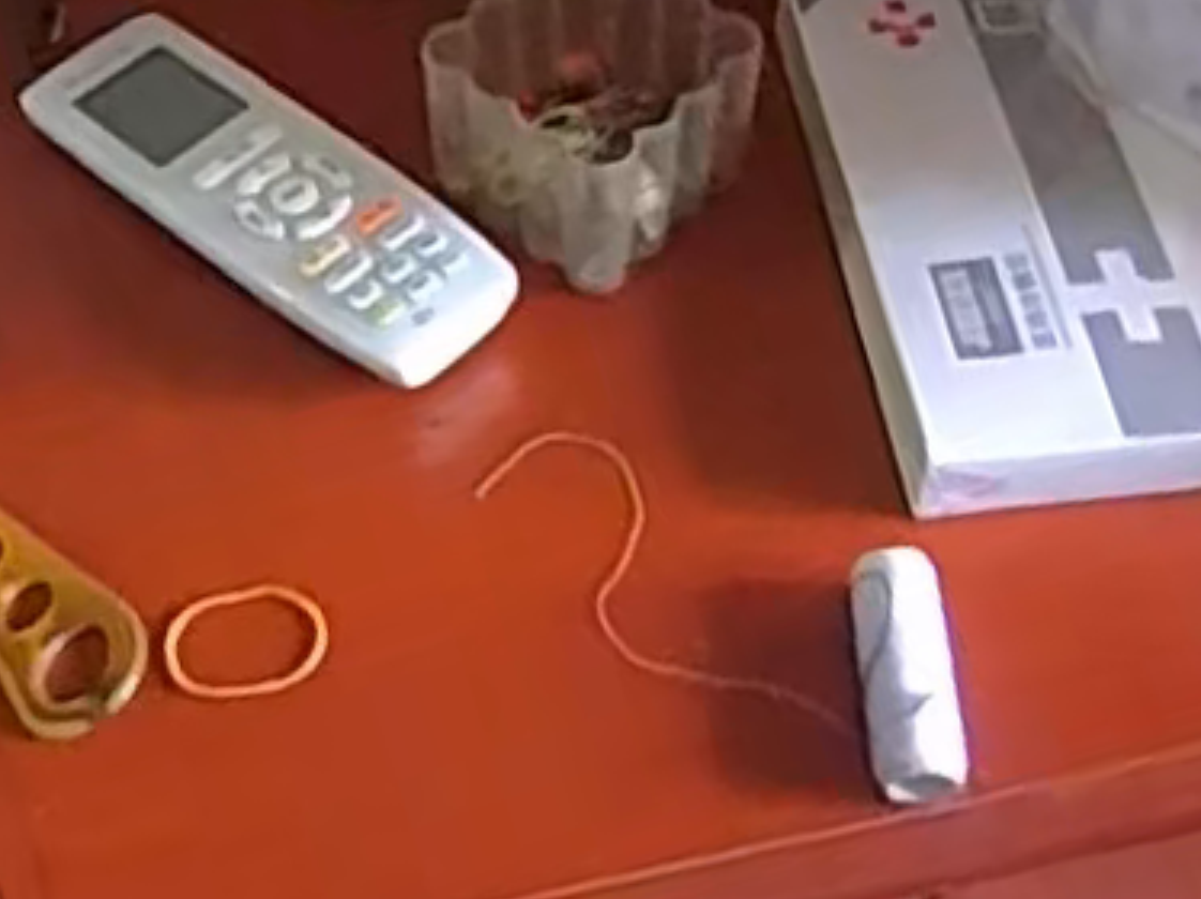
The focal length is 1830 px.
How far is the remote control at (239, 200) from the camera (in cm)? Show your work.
Opposite edges: (67, 57), (480, 344)
Real span across the view ≈ 13.9 cm
Span in the image = sqrt((480 - 67)^2 + (344 - 57)^2) = 503 px
Depth = focal length * real span / span in the image = 1830 * 13.9 / 503 = 50.6 cm
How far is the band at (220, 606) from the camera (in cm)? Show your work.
Opposite edges: (156, 658), (331, 628)
Real span across the view ≈ 4.3 cm
Span in the image = sqrt((331 - 156)^2 + (658 - 628)^2) = 178 px
Depth = focal length * real span / span in the image = 1830 * 4.3 / 178 = 44.2 cm
